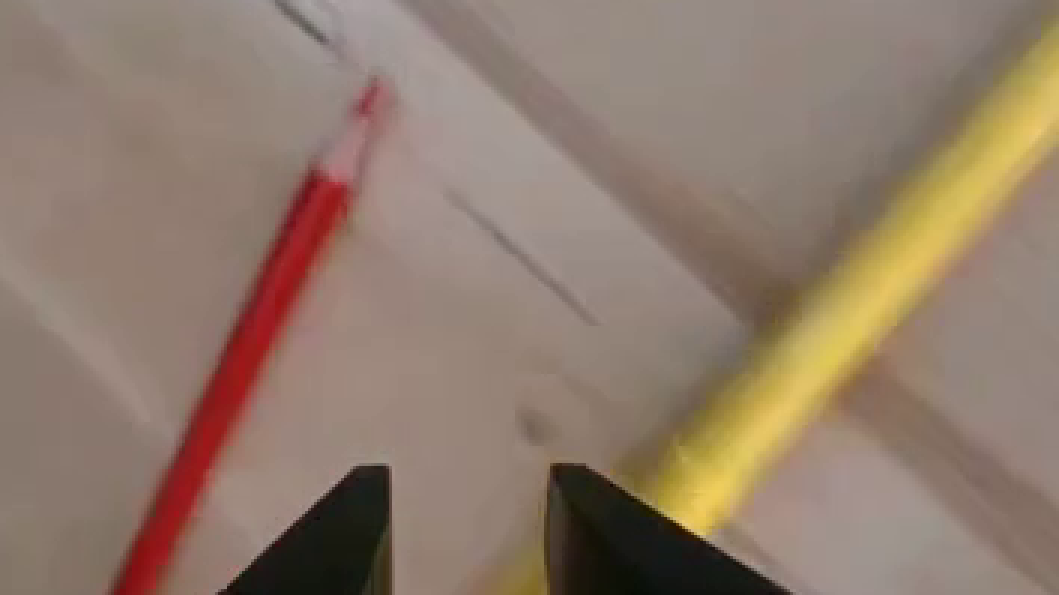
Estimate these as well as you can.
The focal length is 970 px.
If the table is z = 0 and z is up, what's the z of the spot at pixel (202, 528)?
It's 0.000 meters up.
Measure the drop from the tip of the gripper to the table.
The tips are 0.043 meters up.
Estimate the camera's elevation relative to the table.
The camera is at 0.142 meters.
